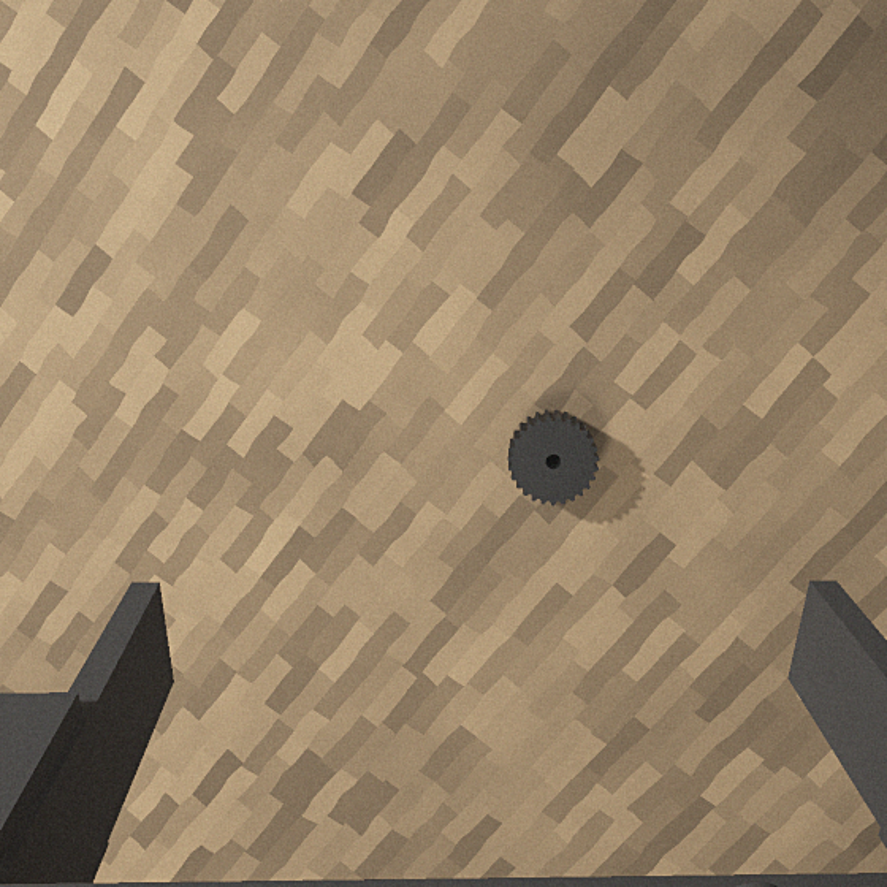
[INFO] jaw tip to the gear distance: 0.17 metres
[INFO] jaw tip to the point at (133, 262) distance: 0.24 metres
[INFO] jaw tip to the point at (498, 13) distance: 0.23 metres
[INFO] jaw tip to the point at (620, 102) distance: 0.22 metres
